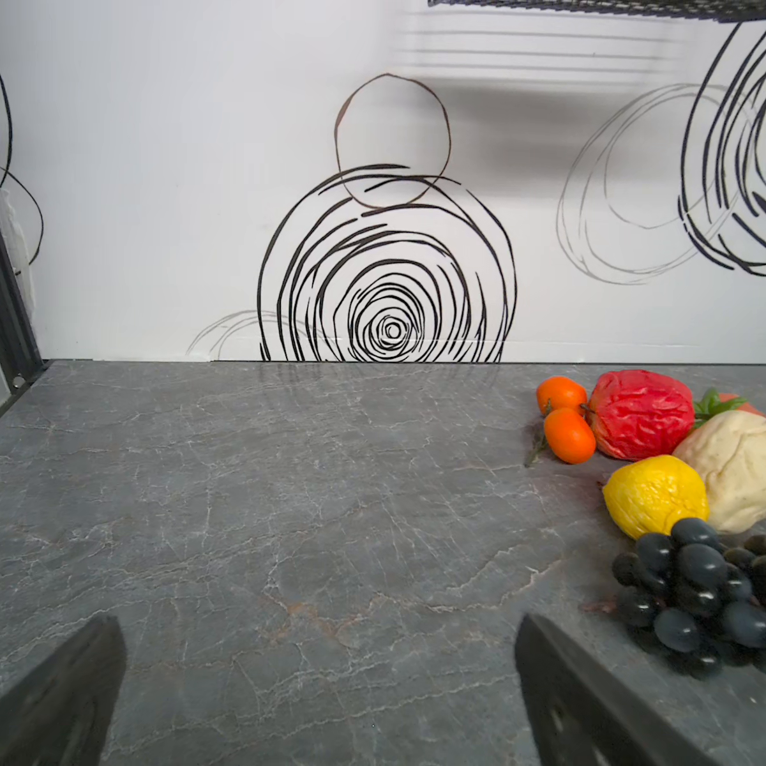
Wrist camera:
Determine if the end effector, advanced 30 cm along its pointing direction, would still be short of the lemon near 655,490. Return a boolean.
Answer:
false
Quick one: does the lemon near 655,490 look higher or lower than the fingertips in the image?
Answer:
higher
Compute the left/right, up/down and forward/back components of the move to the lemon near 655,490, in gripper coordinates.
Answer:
right 21.0 cm, down 8.8 cm, forward 15.1 cm
